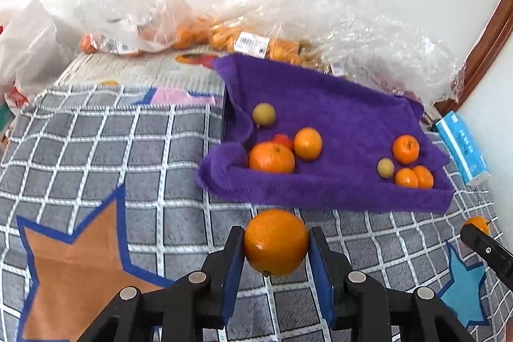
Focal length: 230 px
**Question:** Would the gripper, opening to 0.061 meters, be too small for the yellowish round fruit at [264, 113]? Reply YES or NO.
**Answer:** NO

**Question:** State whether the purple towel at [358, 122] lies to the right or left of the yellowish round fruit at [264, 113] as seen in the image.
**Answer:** right

